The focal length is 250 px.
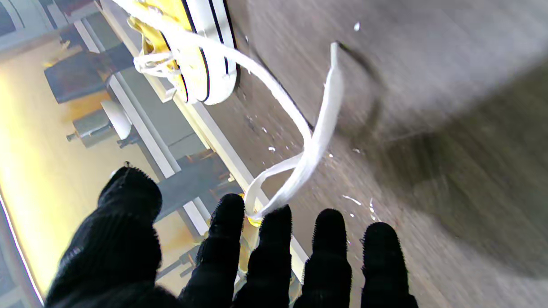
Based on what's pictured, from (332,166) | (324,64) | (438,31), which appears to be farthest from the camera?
(332,166)

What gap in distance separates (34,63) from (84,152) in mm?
337

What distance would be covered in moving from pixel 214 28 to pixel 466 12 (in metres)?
0.190

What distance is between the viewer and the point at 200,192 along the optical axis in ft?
1.861

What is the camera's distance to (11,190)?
21.00 inches

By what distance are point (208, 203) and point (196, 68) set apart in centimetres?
36.7

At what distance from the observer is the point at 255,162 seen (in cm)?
47.8

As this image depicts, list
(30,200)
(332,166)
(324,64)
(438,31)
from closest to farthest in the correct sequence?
(438,31), (324,64), (332,166), (30,200)

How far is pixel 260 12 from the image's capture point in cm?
18.1

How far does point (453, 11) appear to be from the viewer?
0.085m

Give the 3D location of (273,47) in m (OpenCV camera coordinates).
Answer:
(-0.001, -0.079, 0.188)

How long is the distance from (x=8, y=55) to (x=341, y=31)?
984 mm

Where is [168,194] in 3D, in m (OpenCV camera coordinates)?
(-0.250, 0.096, 0.560)

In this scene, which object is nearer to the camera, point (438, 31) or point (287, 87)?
point (438, 31)

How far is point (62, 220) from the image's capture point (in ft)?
1.706

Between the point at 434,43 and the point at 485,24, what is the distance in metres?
0.016

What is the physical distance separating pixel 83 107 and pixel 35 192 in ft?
0.789

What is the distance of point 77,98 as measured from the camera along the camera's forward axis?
638 millimetres

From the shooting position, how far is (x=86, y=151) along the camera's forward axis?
58.5 cm

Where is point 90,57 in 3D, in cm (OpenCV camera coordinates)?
(-52.9, -27.8, 69.1)

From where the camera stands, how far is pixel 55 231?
0.510 meters

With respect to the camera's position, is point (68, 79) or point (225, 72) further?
point (68, 79)

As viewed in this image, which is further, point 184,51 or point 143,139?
point 143,139
